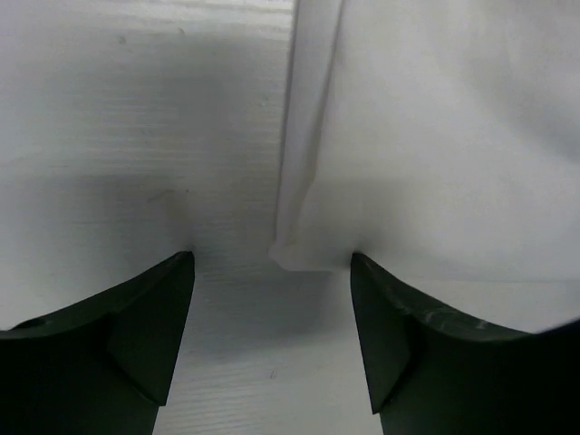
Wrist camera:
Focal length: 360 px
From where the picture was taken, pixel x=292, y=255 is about 6.3 inches away.
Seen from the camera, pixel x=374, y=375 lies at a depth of 4.2 inches.
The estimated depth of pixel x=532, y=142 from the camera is 6.2 inches.
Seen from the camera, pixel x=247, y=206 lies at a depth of 5.7 inches.
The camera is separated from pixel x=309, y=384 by 7.9 inches.
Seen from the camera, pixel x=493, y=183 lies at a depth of 6.4 inches.
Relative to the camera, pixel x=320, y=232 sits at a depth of 6.2 inches.
